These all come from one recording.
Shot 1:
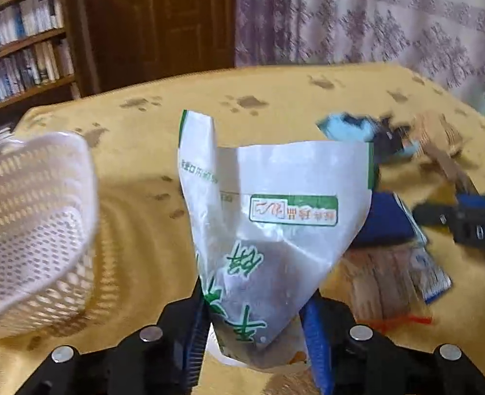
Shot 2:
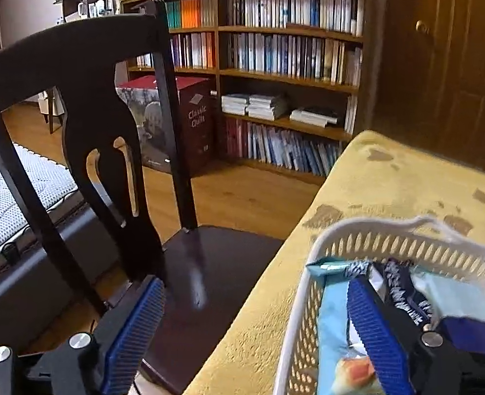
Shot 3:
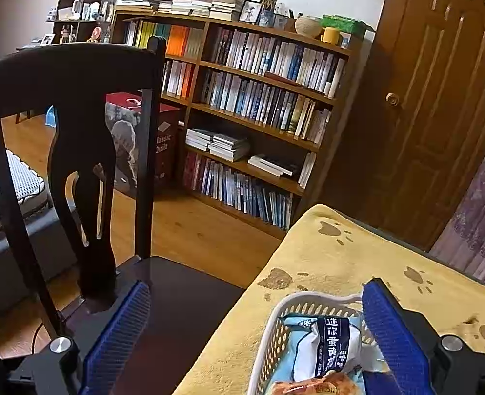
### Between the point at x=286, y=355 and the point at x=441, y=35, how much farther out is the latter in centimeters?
96.7 cm.

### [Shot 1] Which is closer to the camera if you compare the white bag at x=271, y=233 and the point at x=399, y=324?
The white bag at x=271, y=233.

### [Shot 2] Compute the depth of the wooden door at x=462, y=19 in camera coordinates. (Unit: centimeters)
99.0 cm.

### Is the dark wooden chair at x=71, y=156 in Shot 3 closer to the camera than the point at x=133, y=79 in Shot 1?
Yes.

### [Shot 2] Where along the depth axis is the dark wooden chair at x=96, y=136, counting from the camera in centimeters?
47.0 cm.

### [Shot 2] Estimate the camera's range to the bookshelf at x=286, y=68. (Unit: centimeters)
148.8 cm.

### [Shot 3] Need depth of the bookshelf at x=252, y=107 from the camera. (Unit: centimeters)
162.9 cm.

